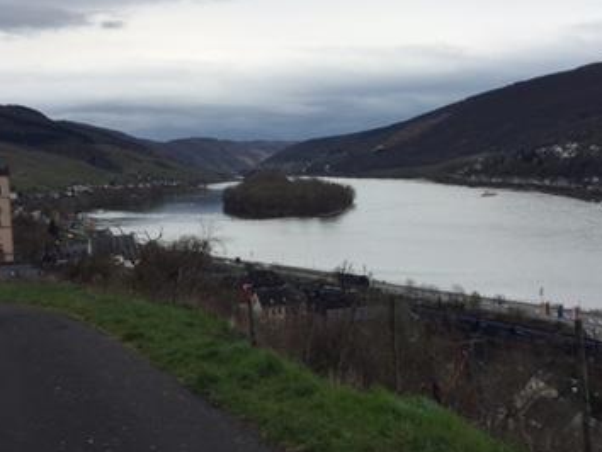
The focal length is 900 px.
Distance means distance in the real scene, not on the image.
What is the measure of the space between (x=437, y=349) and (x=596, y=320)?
23804mm

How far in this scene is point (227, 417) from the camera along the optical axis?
769 centimetres

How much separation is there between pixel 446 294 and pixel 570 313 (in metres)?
6.32

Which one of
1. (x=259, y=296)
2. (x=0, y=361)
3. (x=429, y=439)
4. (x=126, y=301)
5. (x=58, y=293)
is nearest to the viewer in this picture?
(x=429, y=439)

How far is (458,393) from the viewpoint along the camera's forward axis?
10.1 meters

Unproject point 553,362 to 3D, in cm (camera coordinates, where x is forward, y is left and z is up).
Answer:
(2445, -675, -368)

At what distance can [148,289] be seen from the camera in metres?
19.4

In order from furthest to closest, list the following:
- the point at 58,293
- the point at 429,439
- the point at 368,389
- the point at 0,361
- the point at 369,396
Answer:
the point at 58,293
the point at 0,361
the point at 368,389
the point at 369,396
the point at 429,439

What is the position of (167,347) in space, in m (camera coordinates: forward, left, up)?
(11.14, 1.66, -1.52)

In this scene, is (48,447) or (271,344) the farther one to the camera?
(271,344)

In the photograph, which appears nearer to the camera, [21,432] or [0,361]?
[21,432]

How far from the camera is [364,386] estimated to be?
392 inches

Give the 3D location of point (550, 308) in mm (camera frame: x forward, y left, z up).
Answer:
(39853, -10851, -3611)

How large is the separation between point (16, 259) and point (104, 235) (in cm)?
1936

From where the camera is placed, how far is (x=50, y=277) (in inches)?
1060

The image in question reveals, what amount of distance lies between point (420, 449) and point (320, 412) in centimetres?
140

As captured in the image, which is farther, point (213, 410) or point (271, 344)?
point (271, 344)

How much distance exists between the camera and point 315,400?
25.2 feet

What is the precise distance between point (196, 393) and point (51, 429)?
62.8 inches

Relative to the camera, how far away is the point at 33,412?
8318mm

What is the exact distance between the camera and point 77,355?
11215mm

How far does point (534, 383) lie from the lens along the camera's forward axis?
47.1 feet

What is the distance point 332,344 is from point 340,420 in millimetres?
6043
